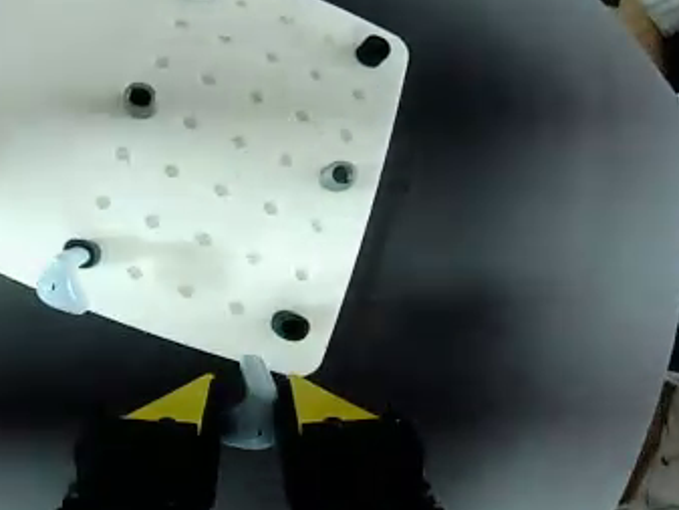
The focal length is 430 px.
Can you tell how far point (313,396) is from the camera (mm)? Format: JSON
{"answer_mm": 101}
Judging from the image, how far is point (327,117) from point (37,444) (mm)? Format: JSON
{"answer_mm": 183}
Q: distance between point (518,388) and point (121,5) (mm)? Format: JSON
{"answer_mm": 275}
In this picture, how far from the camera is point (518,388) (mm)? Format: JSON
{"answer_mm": 222}
